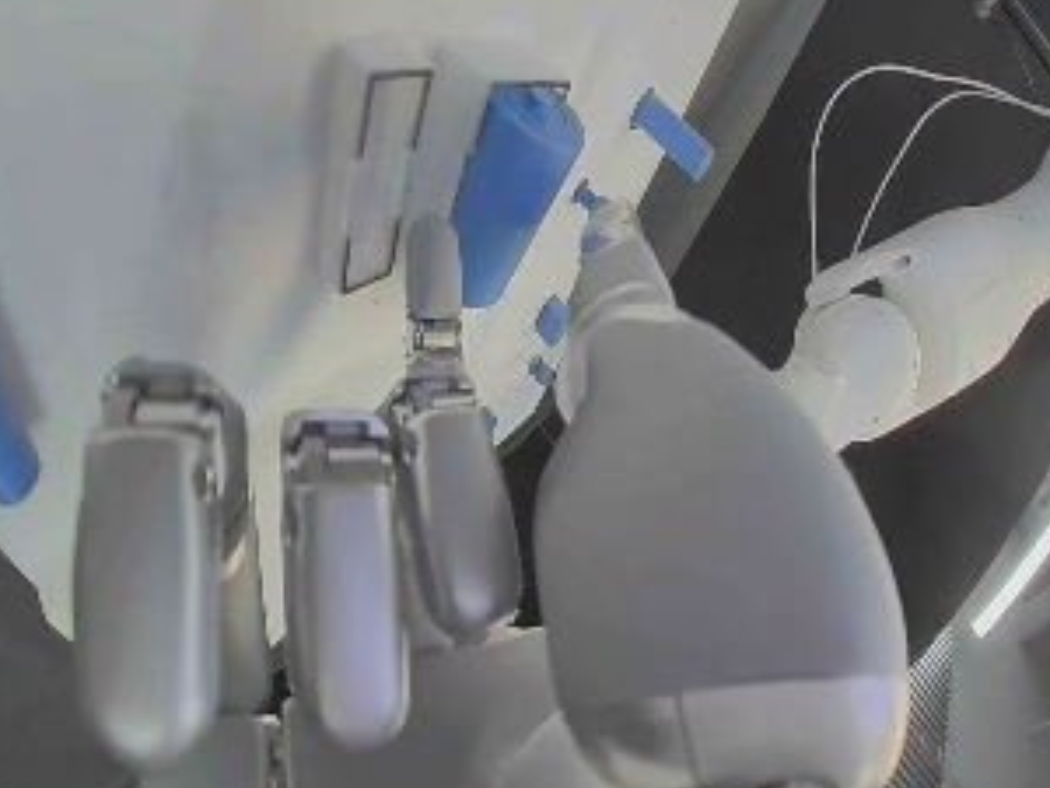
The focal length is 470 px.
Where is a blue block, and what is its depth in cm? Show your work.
Location: (512, 190)
Endpoints: (463, 178), (549, 207)
Apparent size = sqrt((549 - 463)^2 + (207 - 178)^2) = 91 px
Actual size: about 2.7 cm
Depth = focal length * actual size / apparent size = 470 * 2.7 / 91 = 13.9 cm
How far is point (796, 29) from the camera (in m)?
0.451
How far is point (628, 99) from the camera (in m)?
0.220
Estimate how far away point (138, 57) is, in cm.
6.1
